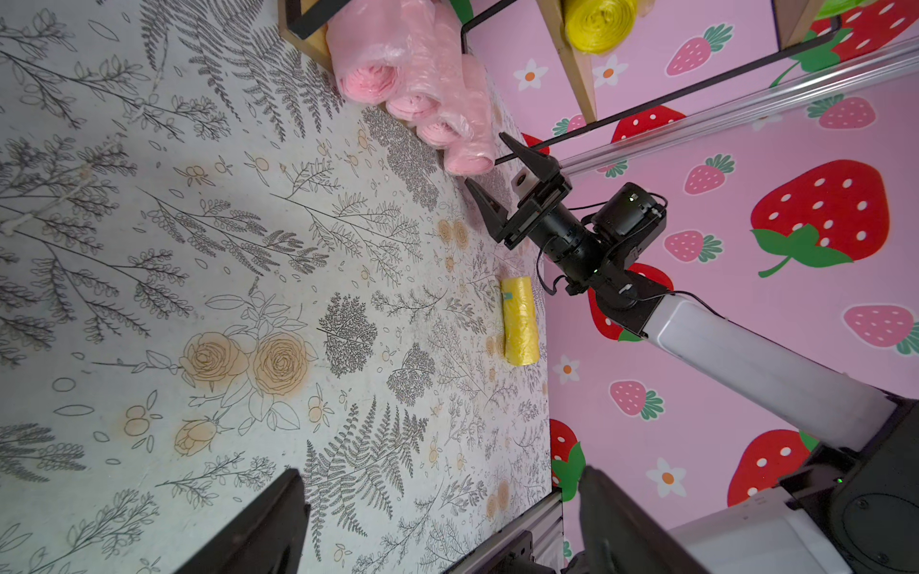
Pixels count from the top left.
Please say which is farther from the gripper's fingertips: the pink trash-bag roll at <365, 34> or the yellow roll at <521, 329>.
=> The yellow roll
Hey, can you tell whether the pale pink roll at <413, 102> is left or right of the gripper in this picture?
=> Left
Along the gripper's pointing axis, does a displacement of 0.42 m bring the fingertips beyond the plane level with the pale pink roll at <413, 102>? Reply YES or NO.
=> YES
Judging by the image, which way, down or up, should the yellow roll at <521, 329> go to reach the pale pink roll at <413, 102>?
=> Up
